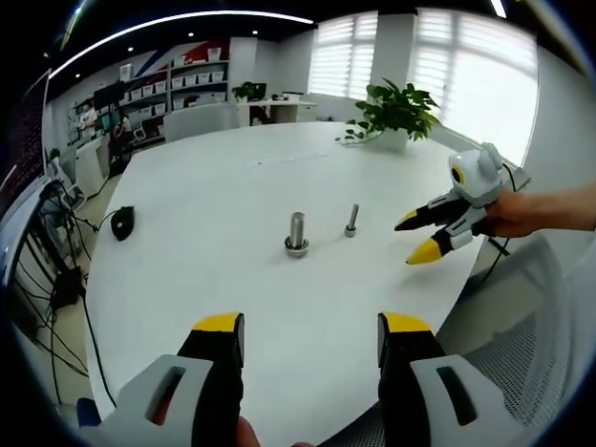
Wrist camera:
What is the depth value of point column 275, row 104, in mm? Digits only.
Answer: 2428
What is the depth value of point column 235, row 187, in mm? Digits only.
Answer: 464
What is the depth value of point column 278, row 294, in mm? Digits only.
Answer: 250
What is the depth value of point column 278, row 181, in mm? Digits only.
Answer: 495
What is the depth value of point column 130, row 206, in mm? Digits only.
Answer: 351
